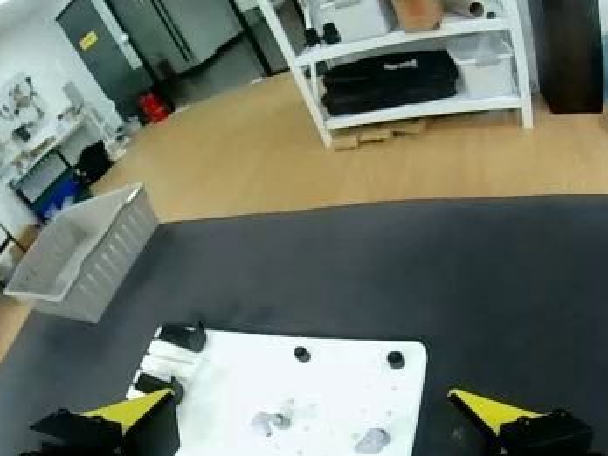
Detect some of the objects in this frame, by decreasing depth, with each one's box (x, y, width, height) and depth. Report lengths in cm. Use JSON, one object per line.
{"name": "black bag", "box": [75, 142, 37, 43], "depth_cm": 375.6}
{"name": "black bag", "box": [323, 51, 135, 64], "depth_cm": 180.7}
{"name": "white metal shelf", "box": [325, 91, 197, 40], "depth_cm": 168.7}
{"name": "white storage bin", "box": [447, 37, 68, 63], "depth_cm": 148.6}
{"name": "white metal shelf", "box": [297, 14, 213, 51], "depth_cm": 132.1}
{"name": "gray plastic crate", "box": [5, 183, 154, 140], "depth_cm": 64.4}

